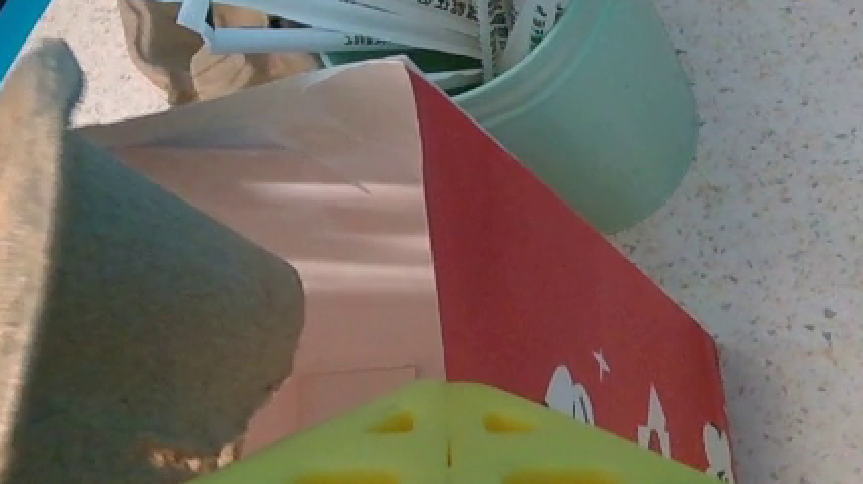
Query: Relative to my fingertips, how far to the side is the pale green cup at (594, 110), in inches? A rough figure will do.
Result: Estimate: 2 inches to the right.
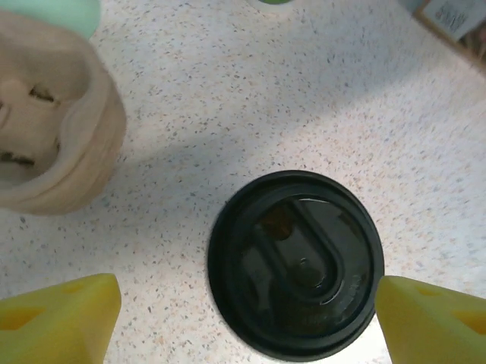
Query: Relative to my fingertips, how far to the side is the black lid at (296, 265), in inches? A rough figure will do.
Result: Estimate: 1 inch to the right.
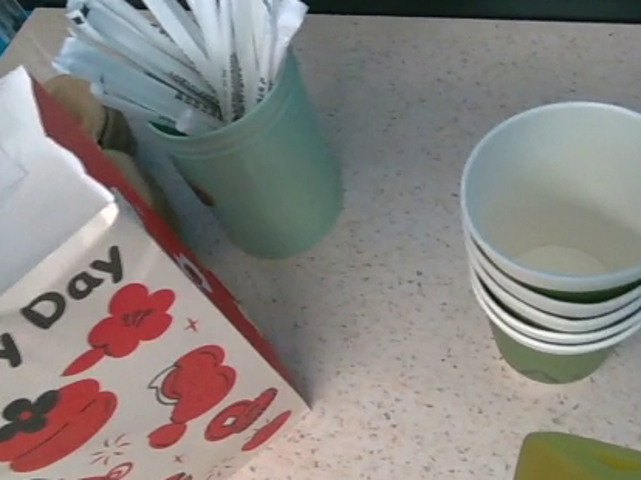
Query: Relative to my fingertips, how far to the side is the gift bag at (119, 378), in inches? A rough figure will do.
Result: Estimate: 2 inches to the left.
